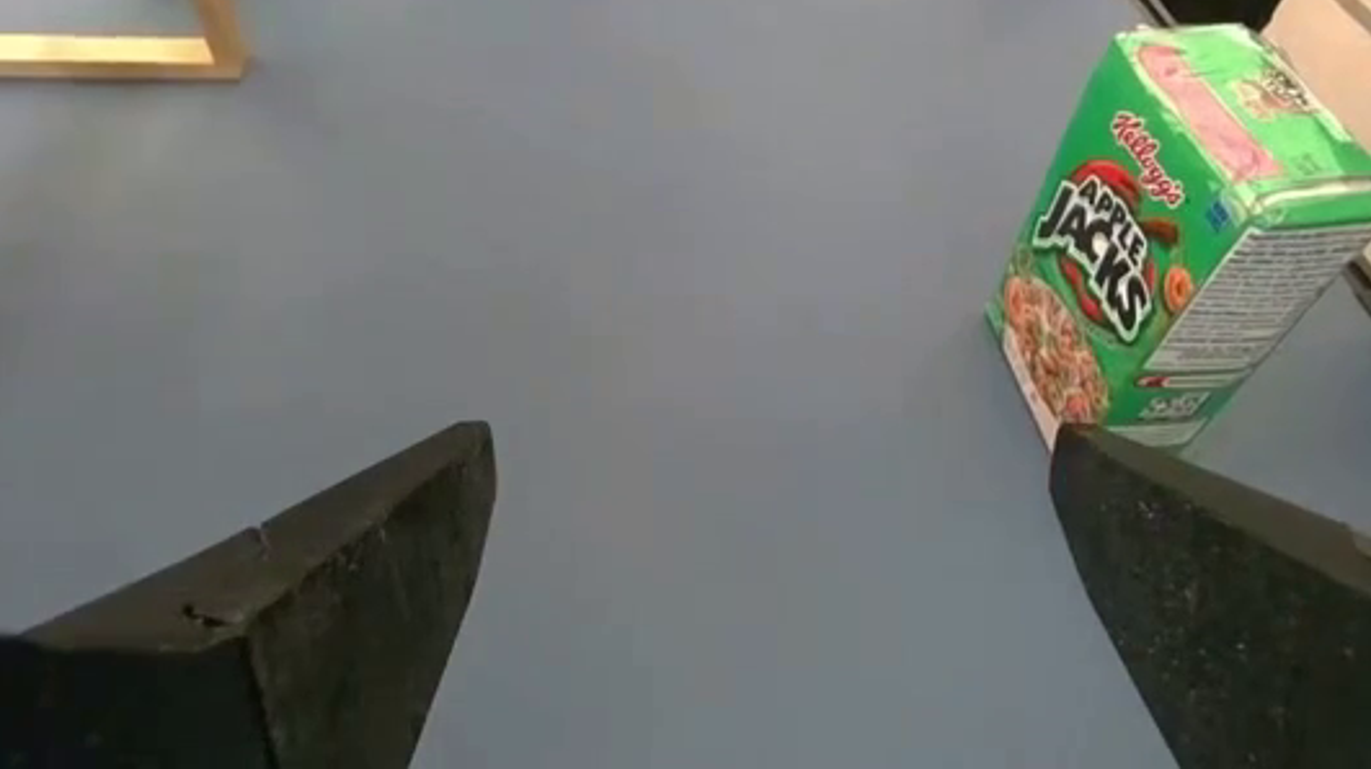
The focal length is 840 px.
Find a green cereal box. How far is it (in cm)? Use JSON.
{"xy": [1214, 202], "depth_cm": 19.5}
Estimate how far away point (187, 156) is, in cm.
34.8
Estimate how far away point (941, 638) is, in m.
0.243
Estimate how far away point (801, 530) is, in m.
0.262
